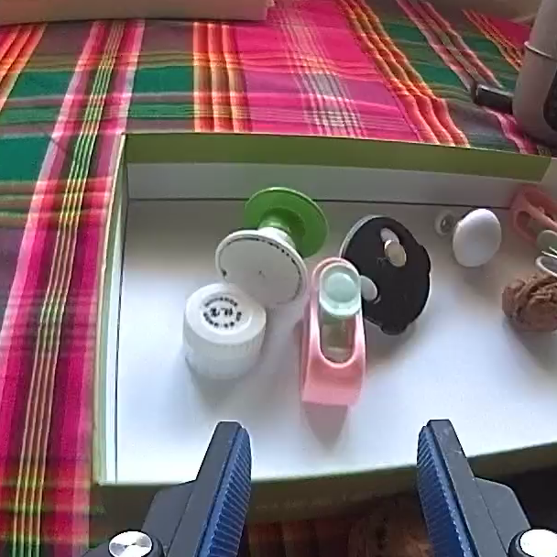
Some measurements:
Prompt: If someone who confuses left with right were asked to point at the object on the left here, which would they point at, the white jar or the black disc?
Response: the black disc

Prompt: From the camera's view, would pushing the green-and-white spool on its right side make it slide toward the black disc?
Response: no

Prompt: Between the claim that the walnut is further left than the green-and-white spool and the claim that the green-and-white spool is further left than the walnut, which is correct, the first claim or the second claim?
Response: the second claim

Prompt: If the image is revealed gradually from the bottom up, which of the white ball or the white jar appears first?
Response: the white jar

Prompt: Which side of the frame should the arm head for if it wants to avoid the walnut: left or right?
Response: left

